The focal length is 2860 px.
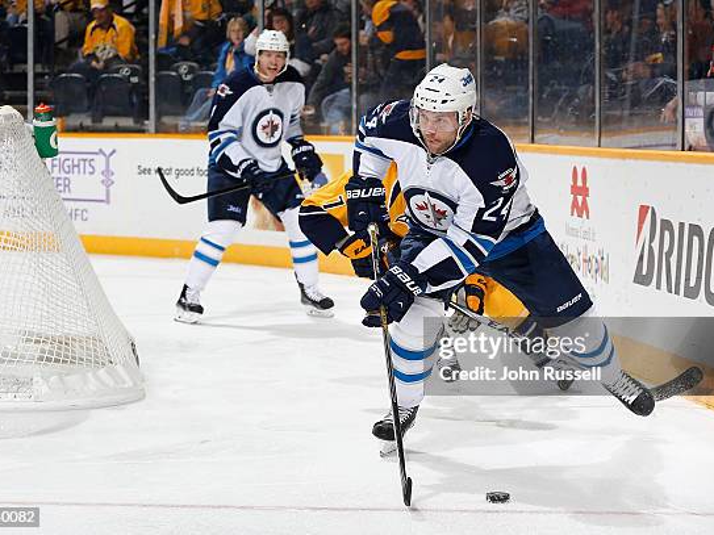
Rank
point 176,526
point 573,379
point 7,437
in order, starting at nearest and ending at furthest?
1. point 176,526
2. point 7,437
3. point 573,379

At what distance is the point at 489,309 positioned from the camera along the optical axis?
11228 mm

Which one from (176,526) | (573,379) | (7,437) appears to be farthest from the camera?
(573,379)

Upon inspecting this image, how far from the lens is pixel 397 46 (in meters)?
16.1

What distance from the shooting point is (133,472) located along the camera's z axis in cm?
695

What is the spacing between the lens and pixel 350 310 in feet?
42.7

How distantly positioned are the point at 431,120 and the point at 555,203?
172 inches

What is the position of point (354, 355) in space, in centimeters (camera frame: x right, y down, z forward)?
(-1, 33, 1066)

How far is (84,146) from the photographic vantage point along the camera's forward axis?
17.8m

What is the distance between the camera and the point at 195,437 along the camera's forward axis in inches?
309

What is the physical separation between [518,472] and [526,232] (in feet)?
3.73

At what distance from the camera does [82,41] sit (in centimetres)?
1951

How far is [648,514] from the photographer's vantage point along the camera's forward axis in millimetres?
6193

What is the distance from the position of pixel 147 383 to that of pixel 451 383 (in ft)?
3.33

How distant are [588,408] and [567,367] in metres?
0.53

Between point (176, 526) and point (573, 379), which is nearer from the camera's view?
point (176, 526)

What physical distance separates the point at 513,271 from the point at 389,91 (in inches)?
327

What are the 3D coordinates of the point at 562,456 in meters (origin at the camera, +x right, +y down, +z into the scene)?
(0.53, 0.49, 7.35)

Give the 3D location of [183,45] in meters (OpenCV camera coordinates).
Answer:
(-1.12, -1.43, 18.47)

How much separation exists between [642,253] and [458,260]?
97.0 inches

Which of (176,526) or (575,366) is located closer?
(176,526)

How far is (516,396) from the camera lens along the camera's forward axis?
9.03 m

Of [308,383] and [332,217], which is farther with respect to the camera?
[308,383]
